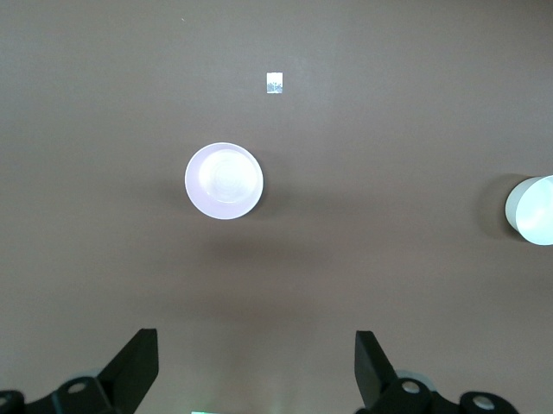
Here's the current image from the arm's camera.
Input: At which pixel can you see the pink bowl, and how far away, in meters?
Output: (224, 181), 0.56 metres
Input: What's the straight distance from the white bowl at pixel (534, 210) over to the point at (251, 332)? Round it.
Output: approximately 0.54 metres
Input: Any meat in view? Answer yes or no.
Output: no
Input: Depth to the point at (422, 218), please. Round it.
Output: approximately 0.58 metres
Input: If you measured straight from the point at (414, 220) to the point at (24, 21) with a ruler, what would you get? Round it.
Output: approximately 0.69 metres
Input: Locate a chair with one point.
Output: can't see any chair
